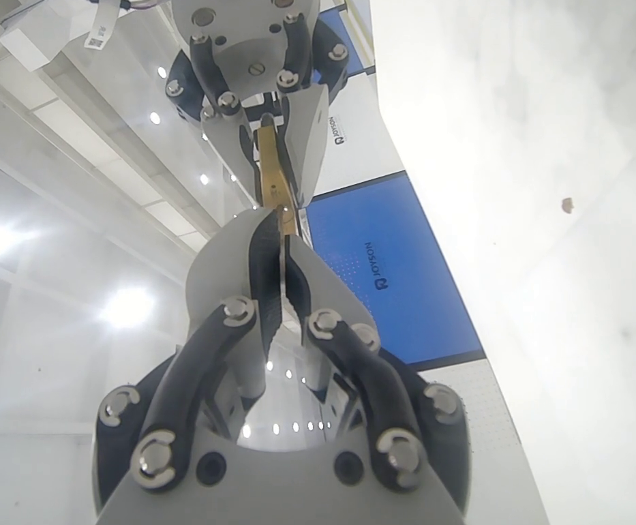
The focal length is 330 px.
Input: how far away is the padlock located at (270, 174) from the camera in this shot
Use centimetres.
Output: 14.2 centimetres.
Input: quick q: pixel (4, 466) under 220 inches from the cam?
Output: Yes.
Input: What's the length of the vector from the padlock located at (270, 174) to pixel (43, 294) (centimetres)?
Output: 429.8 centimetres.
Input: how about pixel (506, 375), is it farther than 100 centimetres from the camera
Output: No.
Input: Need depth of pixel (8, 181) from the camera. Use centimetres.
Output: 293.6 centimetres.
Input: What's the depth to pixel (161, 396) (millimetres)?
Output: 72 millimetres.
